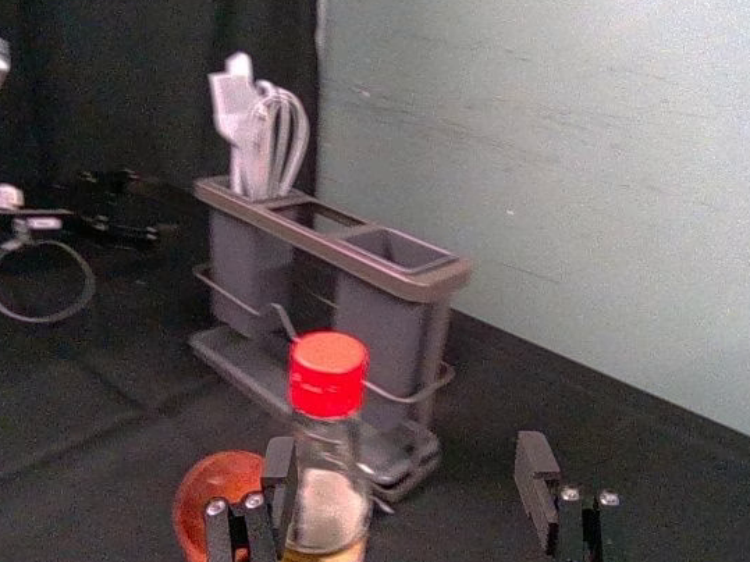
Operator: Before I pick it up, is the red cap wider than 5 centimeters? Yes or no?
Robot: No.
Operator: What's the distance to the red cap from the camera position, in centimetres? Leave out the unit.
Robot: 20.3
